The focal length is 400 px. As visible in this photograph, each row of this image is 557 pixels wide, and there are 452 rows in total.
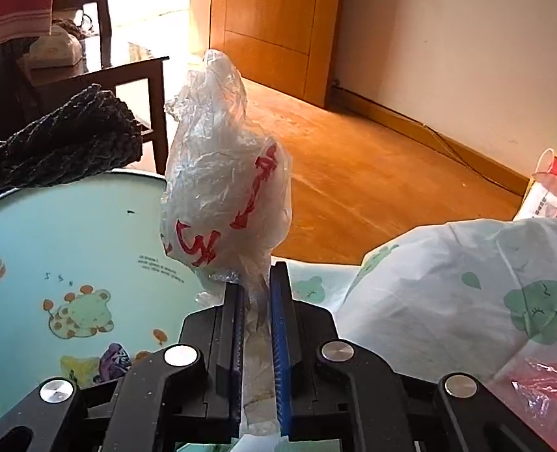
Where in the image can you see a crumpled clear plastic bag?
(224, 180)

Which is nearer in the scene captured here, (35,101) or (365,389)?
(365,389)

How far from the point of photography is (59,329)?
1.111ft

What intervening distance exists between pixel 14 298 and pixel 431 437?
1.062ft

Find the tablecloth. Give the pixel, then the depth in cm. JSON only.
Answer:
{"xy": [484, 271], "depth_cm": 22.6}

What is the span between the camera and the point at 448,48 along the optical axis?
1414 millimetres

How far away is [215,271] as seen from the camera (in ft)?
0.40

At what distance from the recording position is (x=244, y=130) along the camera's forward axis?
119mm

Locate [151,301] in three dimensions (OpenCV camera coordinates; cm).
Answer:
(-11.6, 7.2, 35.6)

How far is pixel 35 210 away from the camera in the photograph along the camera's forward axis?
265 millimetres

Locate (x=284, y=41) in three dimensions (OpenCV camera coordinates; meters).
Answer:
(0.038, -0.871, 1.772)

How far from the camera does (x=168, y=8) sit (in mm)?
3074

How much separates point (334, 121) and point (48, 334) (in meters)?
1.60

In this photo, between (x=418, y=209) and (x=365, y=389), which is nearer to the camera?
(x=365, y=389)

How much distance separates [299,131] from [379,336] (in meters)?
1.53

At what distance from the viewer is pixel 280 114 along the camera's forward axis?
5.705 ft

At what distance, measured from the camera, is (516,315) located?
202 millimetres

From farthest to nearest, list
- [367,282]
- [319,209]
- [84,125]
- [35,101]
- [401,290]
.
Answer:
1. [319,209]
2. [35,101]
3. [367,282]
4. [401,290]
5. [84,125]

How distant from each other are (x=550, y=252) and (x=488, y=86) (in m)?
1.43
